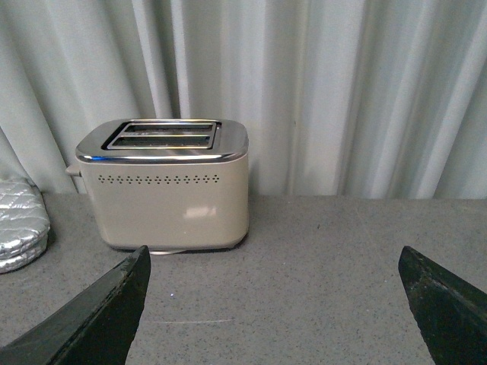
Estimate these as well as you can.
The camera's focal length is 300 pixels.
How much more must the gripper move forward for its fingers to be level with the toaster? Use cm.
29.1 cm
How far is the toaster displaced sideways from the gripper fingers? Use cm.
left 11.1 cm
